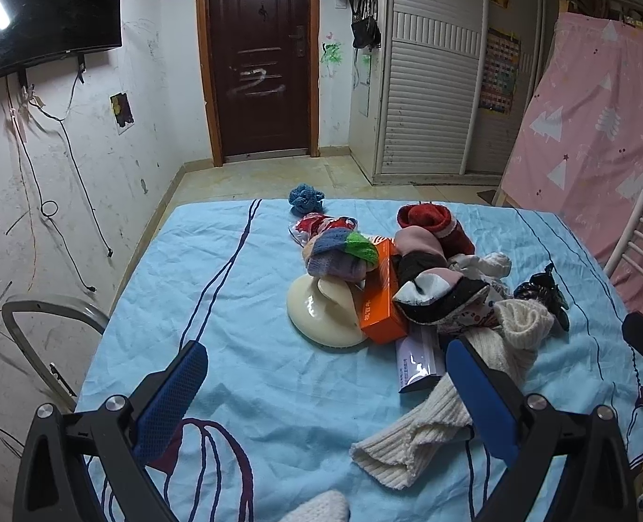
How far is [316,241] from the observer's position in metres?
0.21

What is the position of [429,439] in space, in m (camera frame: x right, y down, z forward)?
(0.055, 0.092, 0.120)

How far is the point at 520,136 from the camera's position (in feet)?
4.13

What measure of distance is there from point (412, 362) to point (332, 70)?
234.6cm

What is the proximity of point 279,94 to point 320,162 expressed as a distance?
26.61 inches

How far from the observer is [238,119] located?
2105 millimetres

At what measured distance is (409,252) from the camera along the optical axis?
0.21 m

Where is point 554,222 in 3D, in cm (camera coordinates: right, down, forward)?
(36.6, -6.1, 34.2)

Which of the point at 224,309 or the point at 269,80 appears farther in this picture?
the point at 269,80

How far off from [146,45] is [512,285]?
7.239 feet

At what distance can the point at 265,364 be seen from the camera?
7.49 inches

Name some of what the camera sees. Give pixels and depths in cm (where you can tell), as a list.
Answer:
- cream knit sock [435,416]: 12.8 cm
- cream round plate [318,313]: 20.9 cm
- door [262,55]: 178.9 cm
- orange box [382,299]: 19.8 cm
- white-purple box [419,358]: 17.3 cm
- red snack wrapper [318,225]

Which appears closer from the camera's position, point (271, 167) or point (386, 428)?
point (386, 428)

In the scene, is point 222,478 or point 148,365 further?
point 148,365

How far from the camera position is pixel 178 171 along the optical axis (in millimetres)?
2090

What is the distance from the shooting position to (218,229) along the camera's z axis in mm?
307

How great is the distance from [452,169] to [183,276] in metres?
2.20

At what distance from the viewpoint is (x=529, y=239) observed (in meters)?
0.30
